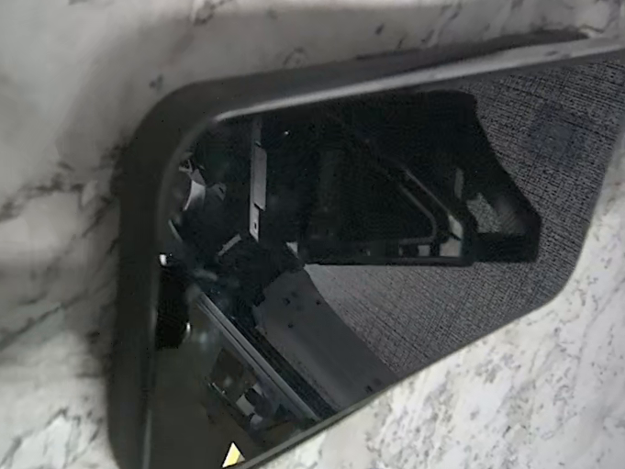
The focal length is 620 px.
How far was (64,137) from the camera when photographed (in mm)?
82

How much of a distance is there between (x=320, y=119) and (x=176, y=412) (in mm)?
52

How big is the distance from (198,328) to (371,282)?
44 millimetres

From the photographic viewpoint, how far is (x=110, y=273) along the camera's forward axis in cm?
9.7

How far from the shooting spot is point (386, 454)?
0.20 metres

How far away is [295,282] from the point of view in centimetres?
11.5

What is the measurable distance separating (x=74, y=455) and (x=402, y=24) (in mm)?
101

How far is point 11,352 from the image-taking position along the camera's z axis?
8.8cm

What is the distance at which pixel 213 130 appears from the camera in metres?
0.09

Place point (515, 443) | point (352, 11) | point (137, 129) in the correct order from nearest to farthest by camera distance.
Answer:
point (137, 129) → point (352, 11) → point (515, 443)

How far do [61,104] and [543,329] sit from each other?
222 millimetres

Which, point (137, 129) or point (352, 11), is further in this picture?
point (352, 11)

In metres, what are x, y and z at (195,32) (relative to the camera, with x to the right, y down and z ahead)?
(-0.018, -0.030, 0.093)

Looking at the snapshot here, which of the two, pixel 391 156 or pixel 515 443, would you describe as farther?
pixel 515 443

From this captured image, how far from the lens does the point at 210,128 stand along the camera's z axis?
0.09m

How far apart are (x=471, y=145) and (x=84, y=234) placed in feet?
0.28

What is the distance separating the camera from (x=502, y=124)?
147mm

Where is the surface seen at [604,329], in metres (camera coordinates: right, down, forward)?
(0.125, 0.037, 0.327)

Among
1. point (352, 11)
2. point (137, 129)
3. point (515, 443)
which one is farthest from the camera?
point (515, 443)

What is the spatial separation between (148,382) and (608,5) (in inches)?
7.01

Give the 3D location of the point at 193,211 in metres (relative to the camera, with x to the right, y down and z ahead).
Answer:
(-0.018, -0.003, 0.091)

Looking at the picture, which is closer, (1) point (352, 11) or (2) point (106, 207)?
(2) point (106, 207)

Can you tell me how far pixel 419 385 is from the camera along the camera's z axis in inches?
7.88
